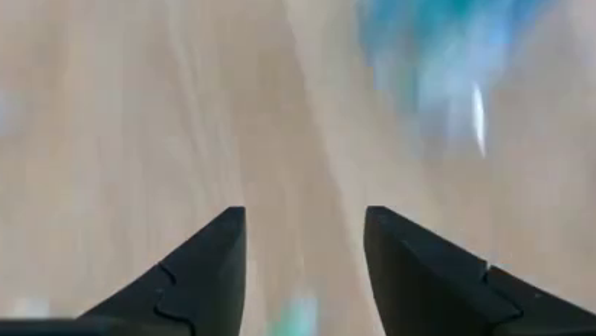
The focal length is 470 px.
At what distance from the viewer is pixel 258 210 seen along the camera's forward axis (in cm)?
23.8

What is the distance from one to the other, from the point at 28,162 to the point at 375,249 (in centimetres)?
20.7

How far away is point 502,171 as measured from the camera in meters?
0.27

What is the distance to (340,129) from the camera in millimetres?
267

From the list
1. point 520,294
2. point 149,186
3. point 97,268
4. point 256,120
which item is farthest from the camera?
point 256,120

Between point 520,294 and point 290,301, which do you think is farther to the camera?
point 290,301

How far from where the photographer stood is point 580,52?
1.046 ft

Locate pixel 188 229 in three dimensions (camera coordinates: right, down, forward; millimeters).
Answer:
(-54, 30, 229)

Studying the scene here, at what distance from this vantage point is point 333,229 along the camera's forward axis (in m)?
0.24

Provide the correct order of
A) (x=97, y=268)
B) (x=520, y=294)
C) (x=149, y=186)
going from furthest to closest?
1. (x=149, y=186)
2. (x=97, y=268)
3. (x=520, y=294)

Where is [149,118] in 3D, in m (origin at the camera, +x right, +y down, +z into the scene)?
(-0.084, -0.028, 0.255)

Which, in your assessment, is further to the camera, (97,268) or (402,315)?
(97,268)

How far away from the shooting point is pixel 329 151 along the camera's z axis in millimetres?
260

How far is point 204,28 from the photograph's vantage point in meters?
0.29

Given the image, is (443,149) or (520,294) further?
(443,149)

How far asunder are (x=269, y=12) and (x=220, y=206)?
0.14m

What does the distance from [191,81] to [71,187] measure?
0.09 m

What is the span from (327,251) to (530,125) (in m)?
0.15

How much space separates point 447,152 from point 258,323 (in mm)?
140

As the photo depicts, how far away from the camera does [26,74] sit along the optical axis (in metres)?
0.26

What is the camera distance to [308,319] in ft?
0.71

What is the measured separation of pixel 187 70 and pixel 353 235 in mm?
136

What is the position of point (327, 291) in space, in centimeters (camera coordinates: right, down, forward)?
(1.3, 5.8, 22.4)
